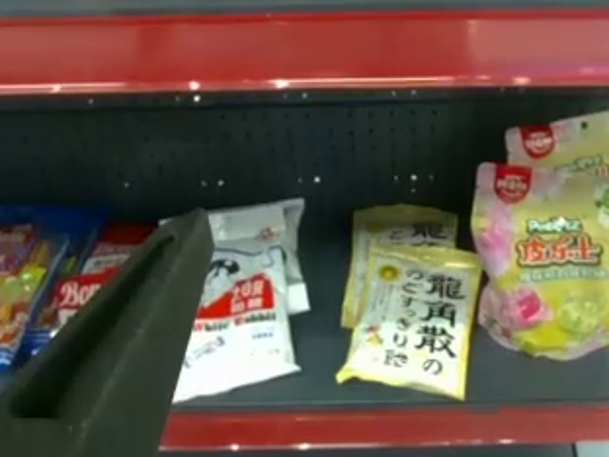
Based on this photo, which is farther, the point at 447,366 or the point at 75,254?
the point at 75,254

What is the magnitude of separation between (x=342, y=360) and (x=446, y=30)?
0.416 m

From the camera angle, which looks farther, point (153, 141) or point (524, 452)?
point (524, 452)

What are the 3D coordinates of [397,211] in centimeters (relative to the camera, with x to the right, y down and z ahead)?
(11.9, -2.0, 80.6)

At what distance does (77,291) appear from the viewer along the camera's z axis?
0.740 meters

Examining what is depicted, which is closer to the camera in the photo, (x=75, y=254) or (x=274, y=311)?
(x=274, y=311)

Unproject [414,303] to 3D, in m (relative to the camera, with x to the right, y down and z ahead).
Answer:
(0.120, 0.081, 0.684)

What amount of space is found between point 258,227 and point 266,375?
18.0 cm

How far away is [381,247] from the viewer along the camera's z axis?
0.751 metres

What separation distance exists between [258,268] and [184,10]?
1.309 feet

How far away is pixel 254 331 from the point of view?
0.683 metres

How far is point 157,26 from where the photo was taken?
35.2 cm

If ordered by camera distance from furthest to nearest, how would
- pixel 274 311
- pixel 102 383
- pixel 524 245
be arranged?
pixel 274 311 > pixel 524 245 > pixel 102 383

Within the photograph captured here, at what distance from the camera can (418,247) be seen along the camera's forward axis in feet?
2.436

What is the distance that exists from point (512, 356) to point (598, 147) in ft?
0.762

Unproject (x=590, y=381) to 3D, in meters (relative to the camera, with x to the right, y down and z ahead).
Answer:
(0.297, 0.160, 0.630)

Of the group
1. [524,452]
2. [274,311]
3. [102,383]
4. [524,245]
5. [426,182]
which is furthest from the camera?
[524,452]

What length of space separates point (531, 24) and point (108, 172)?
2.030 feet

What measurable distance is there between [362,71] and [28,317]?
1.754 feet

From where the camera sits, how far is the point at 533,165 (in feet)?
1.947

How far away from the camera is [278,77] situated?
350mm

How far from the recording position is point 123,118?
2.547ft

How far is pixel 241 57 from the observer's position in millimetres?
350
